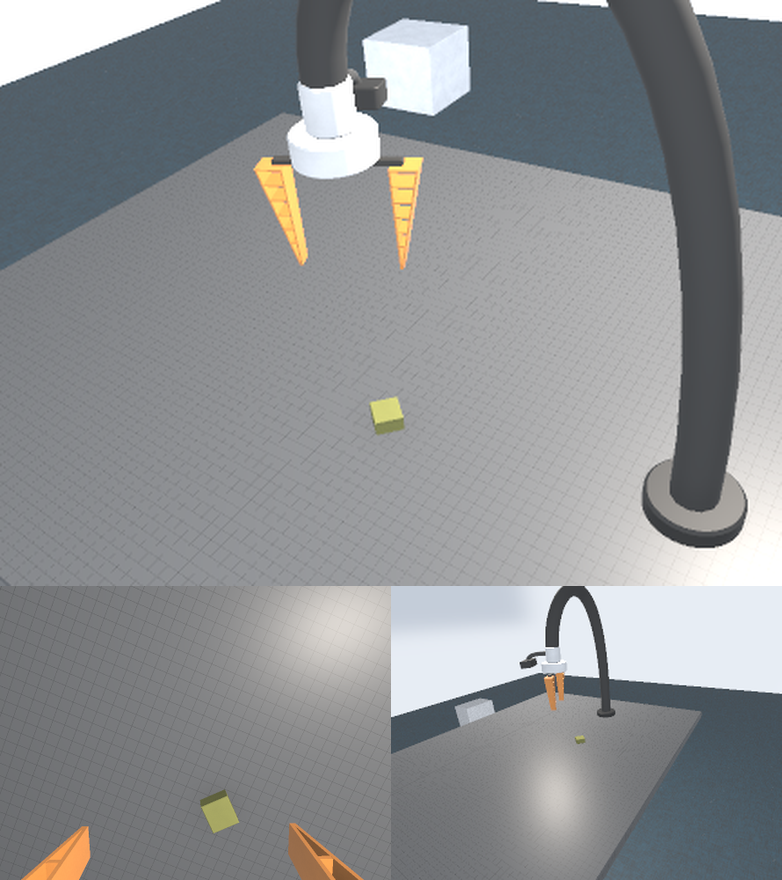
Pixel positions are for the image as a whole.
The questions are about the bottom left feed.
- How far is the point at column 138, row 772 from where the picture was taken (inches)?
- The point at column 138, row 772 is at a depth of 12.4 inches.
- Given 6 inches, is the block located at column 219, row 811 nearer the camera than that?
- no
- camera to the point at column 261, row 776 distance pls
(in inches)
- The point at column 261, row 776 has a depth from the camera of 12.6 inches.
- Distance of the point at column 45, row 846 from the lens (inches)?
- From the viewpoint of this photo, the point at column 45, row 846 is 12.9 inches away.
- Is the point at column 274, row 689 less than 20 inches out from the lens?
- yes
